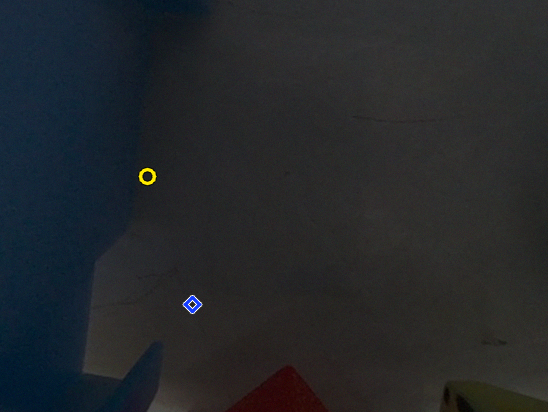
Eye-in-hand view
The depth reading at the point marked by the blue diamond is 107 mm.
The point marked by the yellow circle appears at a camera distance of 104 mm.
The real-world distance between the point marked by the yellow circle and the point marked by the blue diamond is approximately 25 mm.
